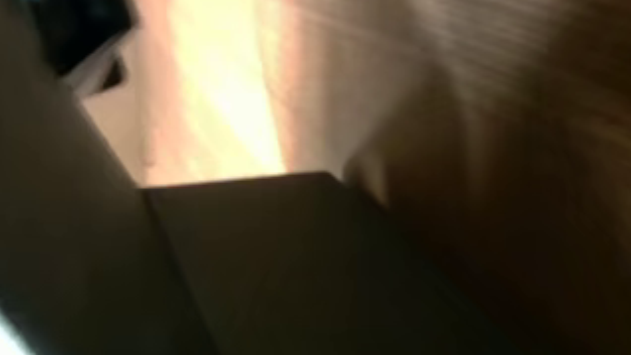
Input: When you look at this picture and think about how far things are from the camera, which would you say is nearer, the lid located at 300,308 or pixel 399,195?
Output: the lid located at 300,308
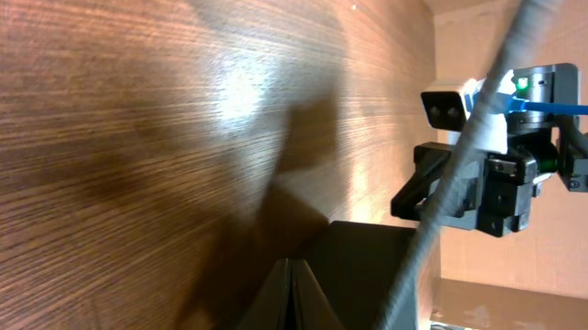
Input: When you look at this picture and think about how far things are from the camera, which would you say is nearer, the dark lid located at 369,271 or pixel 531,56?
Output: the dark lid located at 369,271
